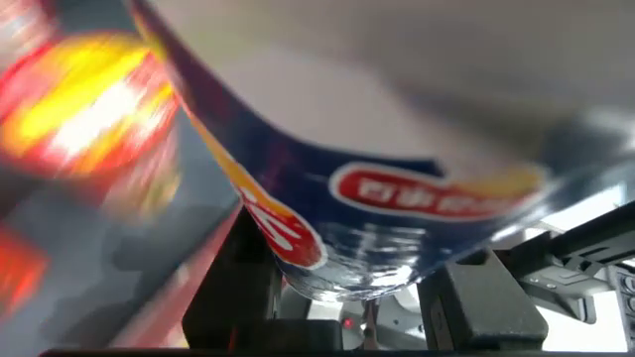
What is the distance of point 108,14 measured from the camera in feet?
1.047

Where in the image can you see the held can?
[378, 238]

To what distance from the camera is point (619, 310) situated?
403mm

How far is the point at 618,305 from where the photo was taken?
40.6cm
